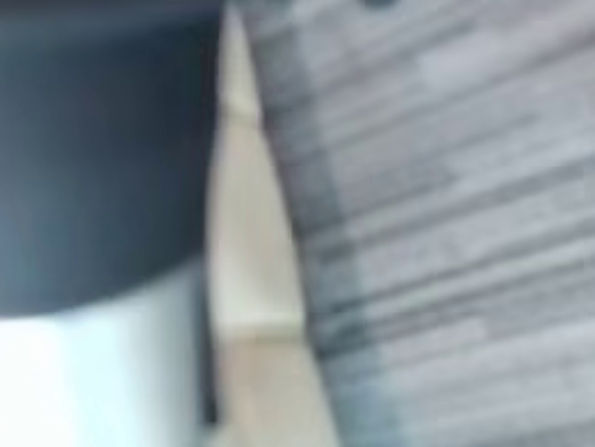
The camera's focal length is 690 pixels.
the spot at pixel (356, 295) range from camera:
65.6 centimetres
the spot at pixel (486, 252) observed depth:
60.6 centimetres
measured depth of the spot at pixel (475, 51):
61.6 centimetres
the spot at pixel (356, 352) camera depth:
65.5 centimetres
viewer distance to the spot at pixel (429, 21):
63.7 centimetres
